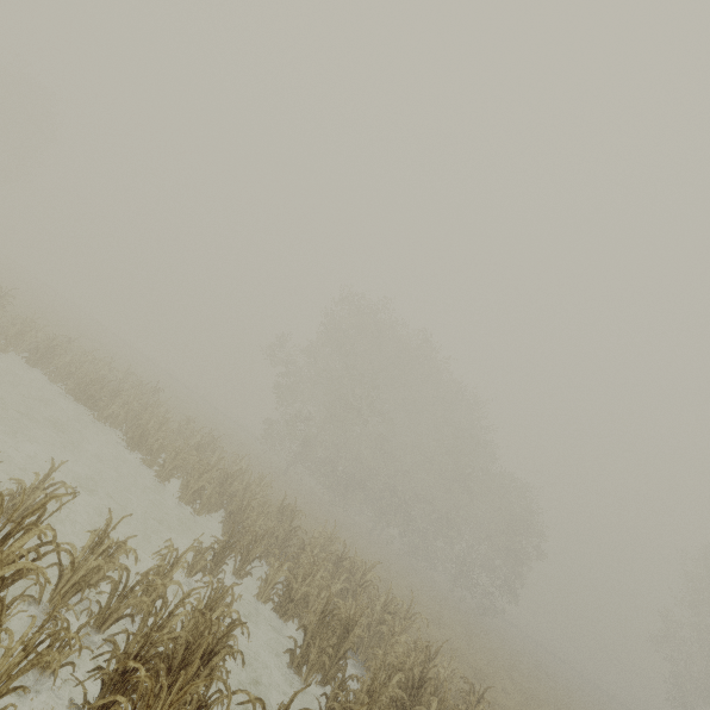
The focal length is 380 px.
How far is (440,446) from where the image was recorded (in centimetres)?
3117

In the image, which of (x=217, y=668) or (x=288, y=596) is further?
(x=288, y=596)

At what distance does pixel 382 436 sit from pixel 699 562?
29.8 metres

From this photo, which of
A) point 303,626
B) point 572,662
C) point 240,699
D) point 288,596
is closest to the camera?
point 240,699

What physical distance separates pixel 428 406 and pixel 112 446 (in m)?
24.2

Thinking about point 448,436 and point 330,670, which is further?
point 448,436

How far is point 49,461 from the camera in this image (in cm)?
1046

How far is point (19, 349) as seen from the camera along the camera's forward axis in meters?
15.7

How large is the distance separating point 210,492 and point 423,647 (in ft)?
25.1

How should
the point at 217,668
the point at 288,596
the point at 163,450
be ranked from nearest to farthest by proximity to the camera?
1. the point at 217,668
2. the point at 288,596
3. the point at 163,450

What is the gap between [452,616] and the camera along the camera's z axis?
2467 cm

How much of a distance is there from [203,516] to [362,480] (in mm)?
18131

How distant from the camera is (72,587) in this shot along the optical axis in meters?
5.47

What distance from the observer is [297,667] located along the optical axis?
7.93 meters

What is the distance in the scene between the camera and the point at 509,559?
29.9 m

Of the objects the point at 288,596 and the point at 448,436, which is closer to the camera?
the point at 288,596

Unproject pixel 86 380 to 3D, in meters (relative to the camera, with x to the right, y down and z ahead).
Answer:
(-10.98, 1.10, 15.46)

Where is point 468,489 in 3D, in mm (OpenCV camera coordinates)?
(8897, 10564, 29859)

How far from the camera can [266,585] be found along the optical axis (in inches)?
386
